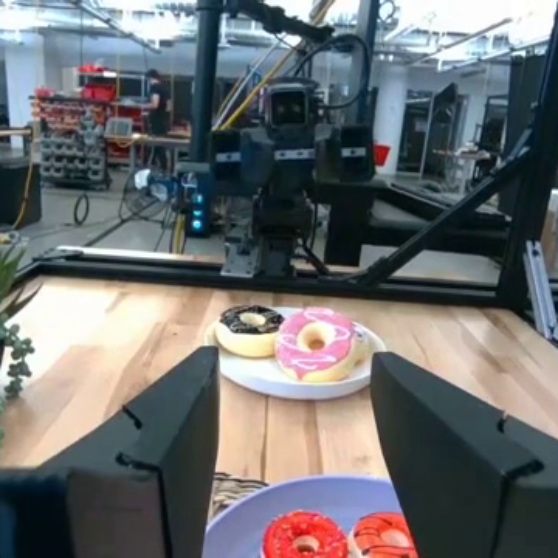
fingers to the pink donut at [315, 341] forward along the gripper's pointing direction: 39.2 cm
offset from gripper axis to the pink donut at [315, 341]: right: 5.0 cm, down: 18.5 cm
